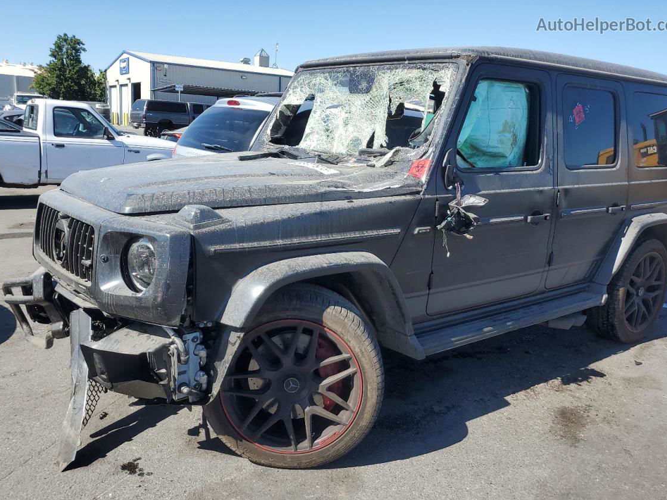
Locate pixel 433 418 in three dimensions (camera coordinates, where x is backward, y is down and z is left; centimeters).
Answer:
(-358, 106, -63)

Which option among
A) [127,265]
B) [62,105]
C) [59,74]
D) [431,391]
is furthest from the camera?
[59,74]

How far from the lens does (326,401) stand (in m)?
3.04

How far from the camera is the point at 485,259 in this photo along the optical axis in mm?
3638

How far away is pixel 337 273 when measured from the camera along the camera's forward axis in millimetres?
2918

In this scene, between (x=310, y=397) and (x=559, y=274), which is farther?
(x=559, y=274)

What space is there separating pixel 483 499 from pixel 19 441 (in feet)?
8.05

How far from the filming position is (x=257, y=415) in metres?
2.97

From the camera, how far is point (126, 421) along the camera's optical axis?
337cm

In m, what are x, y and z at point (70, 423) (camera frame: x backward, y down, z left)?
(-2.88, 0.86, 1.30)

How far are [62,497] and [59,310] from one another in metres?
0.98

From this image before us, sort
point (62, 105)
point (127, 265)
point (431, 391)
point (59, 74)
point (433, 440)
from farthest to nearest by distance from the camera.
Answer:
point (59, 74) > point (62, 105) > point (431, 391) > point (433, 440) > point (127, 265)

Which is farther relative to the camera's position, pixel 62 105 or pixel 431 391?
pixel 62 105

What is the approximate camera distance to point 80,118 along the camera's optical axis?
10240 millimetres

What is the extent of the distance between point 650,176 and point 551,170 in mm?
1454

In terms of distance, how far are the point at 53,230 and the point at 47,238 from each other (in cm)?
13

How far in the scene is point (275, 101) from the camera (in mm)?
8284

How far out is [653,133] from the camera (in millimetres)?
4838

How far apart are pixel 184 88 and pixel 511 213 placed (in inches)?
1646

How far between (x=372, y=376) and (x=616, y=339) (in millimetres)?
2994

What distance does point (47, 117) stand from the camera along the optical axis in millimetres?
10016

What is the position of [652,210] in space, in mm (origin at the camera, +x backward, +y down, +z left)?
(-4859, -335, -2723)

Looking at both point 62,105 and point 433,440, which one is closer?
point 433,440
